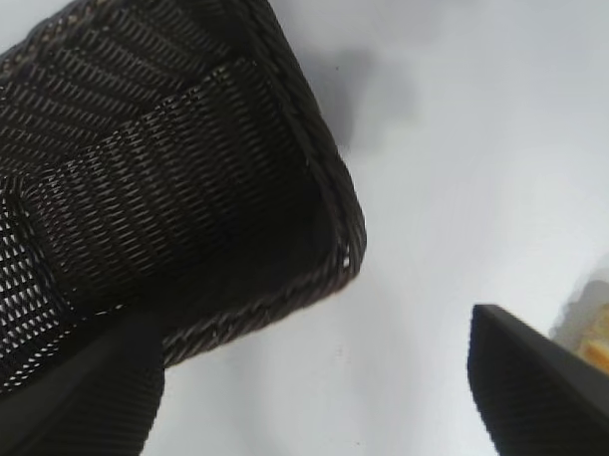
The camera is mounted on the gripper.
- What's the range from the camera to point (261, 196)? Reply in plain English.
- Measured from the camera, point (261, 196) is 0.332 metres away.
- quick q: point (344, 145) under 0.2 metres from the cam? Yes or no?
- no
